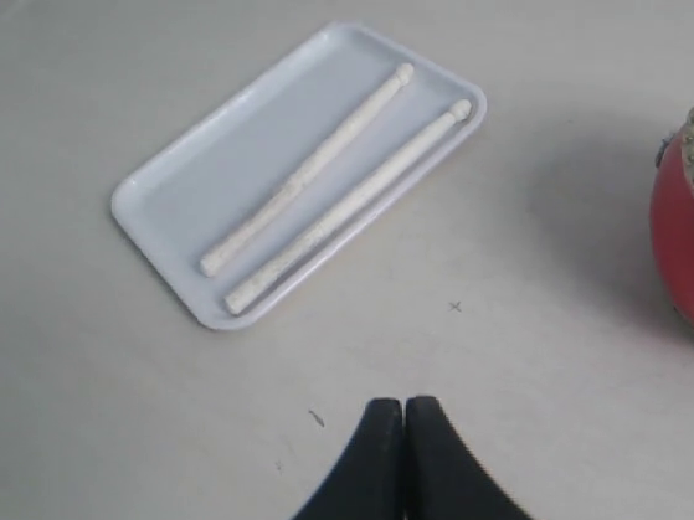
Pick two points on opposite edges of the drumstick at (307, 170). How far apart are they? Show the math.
True span: about 22.6 cm
Edges: (204, 271), (412, 69)
Apparent span = sqrt((412 - 204)^2 + (271 - 69)^2) = 290 px
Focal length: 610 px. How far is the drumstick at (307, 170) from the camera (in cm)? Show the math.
Depth = focal length * true span / apparent span = 610 * 22.6 / 290 = 47.5 cm
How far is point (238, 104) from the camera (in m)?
0.52
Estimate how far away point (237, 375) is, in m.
0.39
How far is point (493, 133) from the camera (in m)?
0.44
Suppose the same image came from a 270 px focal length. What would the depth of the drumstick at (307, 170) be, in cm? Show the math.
Depth = focal length * true span / apparent span = 270 * 22.6 / 290 = 21.0 cm
